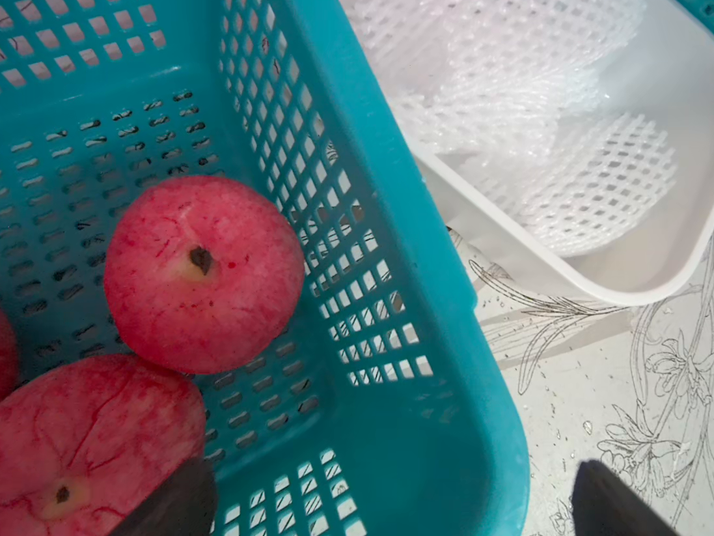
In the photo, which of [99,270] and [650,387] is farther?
[650,387]

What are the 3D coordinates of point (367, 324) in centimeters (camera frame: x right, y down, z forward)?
(0.5, 2.0, 17.2)

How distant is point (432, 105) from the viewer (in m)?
0.171

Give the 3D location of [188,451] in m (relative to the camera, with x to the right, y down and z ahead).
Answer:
(-0.059, 0.061, 0.168)

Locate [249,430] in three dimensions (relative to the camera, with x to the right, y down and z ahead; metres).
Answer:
(-0.048, 0.069, 0.213)

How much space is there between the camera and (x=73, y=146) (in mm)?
222

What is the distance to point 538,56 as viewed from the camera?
174mm

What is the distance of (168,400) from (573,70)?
0.215 meters

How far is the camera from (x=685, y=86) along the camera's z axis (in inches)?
8.75

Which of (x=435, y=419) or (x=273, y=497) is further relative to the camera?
(x=273, y=497)

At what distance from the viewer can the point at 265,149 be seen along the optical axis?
205 millimetres

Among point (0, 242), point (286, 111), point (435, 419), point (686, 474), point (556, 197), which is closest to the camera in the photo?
point (435, 419)

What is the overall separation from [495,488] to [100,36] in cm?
23.6

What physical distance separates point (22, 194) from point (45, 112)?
0.039m

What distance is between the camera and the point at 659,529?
0.070 m

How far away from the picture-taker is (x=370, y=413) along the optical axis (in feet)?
0.627

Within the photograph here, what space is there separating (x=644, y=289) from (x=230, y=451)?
0.645 ft

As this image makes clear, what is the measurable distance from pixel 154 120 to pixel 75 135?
1.41 inches

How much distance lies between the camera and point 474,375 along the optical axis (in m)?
0.125

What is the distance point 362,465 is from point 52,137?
0.205 meters

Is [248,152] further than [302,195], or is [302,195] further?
[248,152]

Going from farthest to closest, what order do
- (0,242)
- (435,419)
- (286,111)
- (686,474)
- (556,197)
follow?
1. (686,474)
2. (0,242)
3. (556,197)
4. (286,111)
5. (435,419)

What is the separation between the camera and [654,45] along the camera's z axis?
8.79 inches
